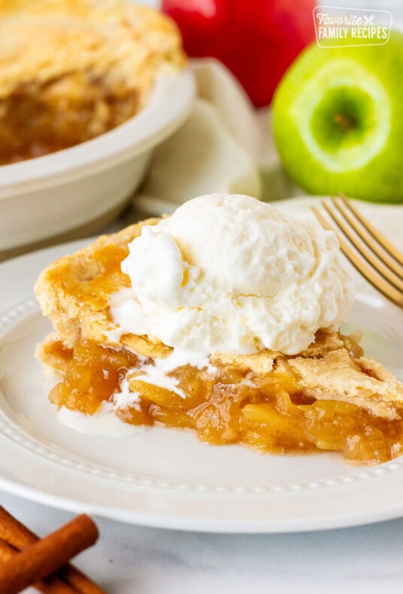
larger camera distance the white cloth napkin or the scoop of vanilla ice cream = white cloth napkin
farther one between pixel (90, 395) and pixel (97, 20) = pixel (97, 20)
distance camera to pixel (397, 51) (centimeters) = 49.2
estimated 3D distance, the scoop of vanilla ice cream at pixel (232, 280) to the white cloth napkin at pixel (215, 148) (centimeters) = 17.2
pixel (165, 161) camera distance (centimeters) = 51.6
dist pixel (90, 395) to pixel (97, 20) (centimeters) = 22.7
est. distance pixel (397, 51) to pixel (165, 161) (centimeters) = 10.5
